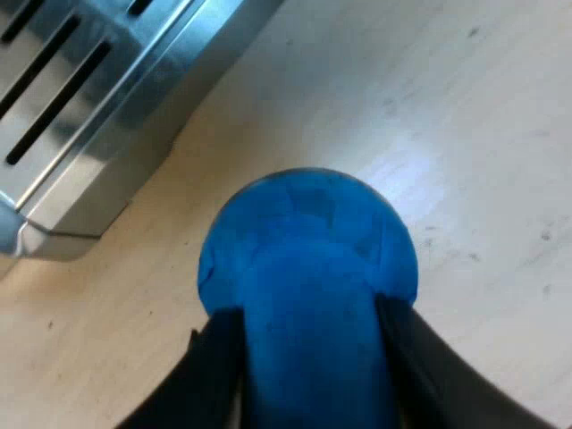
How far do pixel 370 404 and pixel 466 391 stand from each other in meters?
0.015

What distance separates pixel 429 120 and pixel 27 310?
22.5cm

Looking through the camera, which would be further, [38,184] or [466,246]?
[466,246]

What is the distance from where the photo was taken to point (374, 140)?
0.271 m

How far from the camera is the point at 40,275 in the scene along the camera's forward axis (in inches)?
10.95

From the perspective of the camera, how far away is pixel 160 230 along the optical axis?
276 millimetres

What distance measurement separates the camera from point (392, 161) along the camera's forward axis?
27.1cm

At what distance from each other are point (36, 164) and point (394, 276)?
0.540ft

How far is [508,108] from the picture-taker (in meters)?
0.268

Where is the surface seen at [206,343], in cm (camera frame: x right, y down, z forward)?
(-1.6, 2.1, 9.7)

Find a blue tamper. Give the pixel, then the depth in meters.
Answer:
(308, 241), 0.109 meters

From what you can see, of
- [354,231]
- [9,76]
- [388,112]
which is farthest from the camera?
[388,112]

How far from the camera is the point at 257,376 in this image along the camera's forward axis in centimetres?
9.3

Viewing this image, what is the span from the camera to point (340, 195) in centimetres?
11.6

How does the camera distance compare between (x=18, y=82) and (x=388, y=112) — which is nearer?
(x=18, y=82)

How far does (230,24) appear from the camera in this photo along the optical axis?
0.225 meters

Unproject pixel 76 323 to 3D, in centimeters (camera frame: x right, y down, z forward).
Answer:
(-11.1, 4.9, 28.0)

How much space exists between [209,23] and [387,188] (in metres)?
0.115
